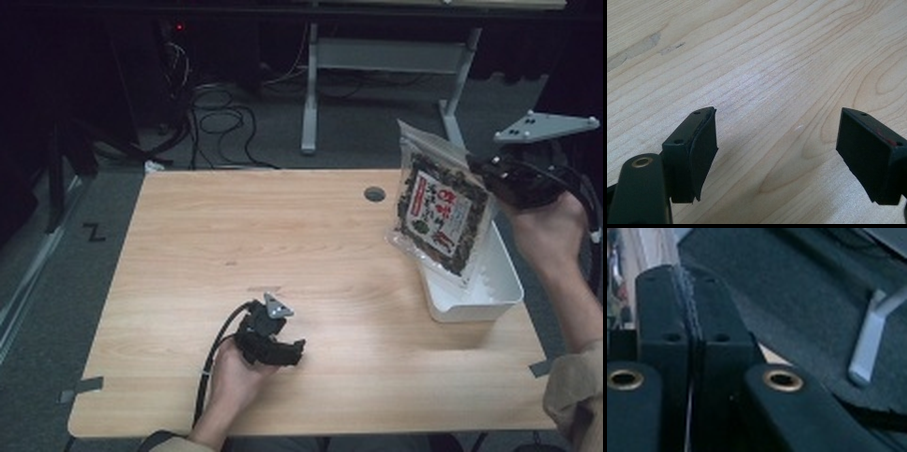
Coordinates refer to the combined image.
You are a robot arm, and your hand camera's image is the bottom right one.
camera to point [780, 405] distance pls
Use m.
0.071 meters.
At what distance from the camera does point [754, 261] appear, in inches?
65.2 inches.
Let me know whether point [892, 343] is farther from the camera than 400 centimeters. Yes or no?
No.
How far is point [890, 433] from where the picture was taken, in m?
1.472 meters.
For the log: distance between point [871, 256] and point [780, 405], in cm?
202.5 centimeters.
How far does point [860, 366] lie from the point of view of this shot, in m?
1.556 meters.
